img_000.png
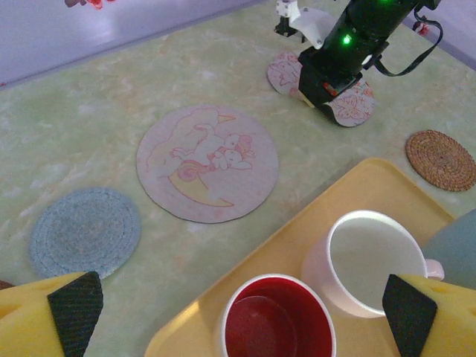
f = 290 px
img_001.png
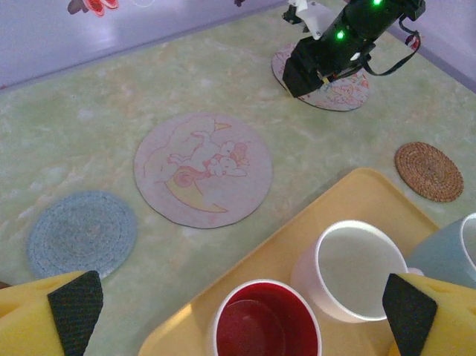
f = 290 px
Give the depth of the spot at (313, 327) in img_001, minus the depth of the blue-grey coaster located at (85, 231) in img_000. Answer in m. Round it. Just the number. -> -0.07
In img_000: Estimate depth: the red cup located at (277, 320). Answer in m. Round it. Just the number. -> 0.28
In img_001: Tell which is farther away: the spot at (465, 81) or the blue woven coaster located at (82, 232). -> spot at (465, 81)
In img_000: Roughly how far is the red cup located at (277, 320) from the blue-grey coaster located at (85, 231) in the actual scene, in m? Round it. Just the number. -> 0.21
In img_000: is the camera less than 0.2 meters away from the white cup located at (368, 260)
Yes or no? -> no
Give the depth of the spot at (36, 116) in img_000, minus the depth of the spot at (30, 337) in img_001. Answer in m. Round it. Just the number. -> 0.30
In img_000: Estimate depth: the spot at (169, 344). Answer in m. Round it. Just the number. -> 0.26
